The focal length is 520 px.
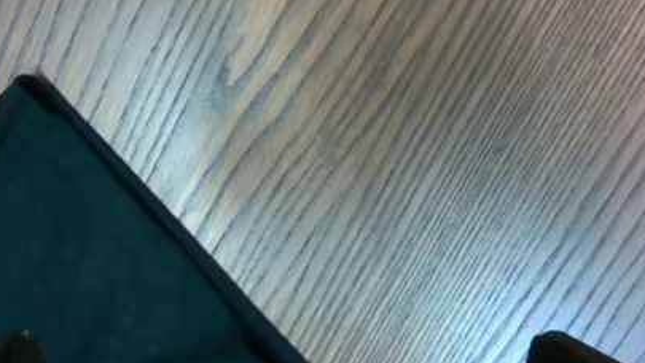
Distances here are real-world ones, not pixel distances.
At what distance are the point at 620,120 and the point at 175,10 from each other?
0.639ft

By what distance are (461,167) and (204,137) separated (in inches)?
4.42

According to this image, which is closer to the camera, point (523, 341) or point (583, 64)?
point (583, 64)

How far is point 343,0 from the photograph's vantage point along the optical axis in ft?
0.70

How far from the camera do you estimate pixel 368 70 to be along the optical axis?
0.719ft

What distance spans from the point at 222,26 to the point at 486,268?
158mm

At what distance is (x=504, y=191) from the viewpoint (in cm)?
23.4

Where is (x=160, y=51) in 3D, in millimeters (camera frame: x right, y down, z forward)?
(-69, -55, 212)

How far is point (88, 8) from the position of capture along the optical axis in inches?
8.15

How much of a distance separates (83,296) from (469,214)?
0.18m

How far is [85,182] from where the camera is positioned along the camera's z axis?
0.722 ft

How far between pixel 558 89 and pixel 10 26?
23.4cm

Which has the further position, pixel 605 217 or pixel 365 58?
pixel 605 217

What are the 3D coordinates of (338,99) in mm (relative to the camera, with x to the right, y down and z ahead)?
(6, -35, 221)

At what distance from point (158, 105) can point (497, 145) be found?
0.15m

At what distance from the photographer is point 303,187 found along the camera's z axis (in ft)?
0.75

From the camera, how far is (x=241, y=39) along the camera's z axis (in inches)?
8.40

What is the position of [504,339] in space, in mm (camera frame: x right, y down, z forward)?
(84, 74, 248)

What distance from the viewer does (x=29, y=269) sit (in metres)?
0.23

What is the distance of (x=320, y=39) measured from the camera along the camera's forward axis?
0.706 ft

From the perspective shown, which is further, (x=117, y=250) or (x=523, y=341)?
(x=523, y=341)
